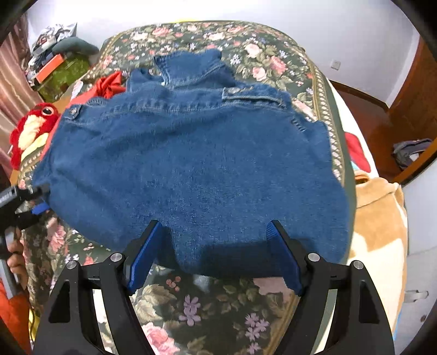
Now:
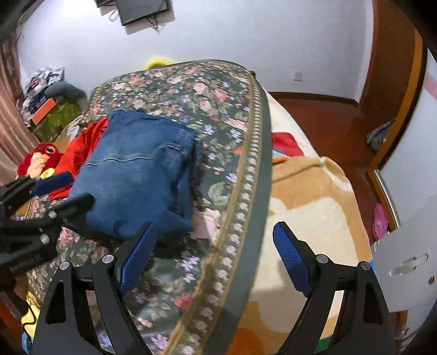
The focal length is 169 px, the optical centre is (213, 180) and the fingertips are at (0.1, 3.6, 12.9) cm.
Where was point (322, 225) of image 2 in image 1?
[389, 273]
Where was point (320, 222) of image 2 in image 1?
[389, 269]
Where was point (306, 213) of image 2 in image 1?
[381, 257]
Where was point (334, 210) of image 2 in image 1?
[400, 255]
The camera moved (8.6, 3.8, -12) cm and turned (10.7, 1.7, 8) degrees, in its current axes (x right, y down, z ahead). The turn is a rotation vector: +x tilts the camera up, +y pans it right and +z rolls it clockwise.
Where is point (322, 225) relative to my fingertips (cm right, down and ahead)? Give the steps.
Match in image 1: (389, 273)
Lens distortion: too large to triangulate
Estimated depth: about 20.4 cm
Right of the camera: about 16.1 cm
Down from the camera: about 6.6 cm
From the fingertips = (right, down, depth) - fingertips = (16.1, 6.6, 20.4) - (0.1, 3.6, 12.9) = (16.0, 3.0, 7.5) cm
Would closing now pinch that exact spot? no
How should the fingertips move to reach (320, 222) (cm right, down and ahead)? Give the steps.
Match in image 1: (389, 269)
Lens distortion: too large to triangulate
Estimated depth: about 20.7 cm
Right of the camera: about 15.8 cm
Down from the camera: about 6.2 cm
From the fingertips = (right, down, depth) - fingertips = (15.8, 6.2, 20.7) - (0.1, 3.6, 12.9) = (15.7, 2.6, 7.8) cm
Would closing now pinch that exact spot? no
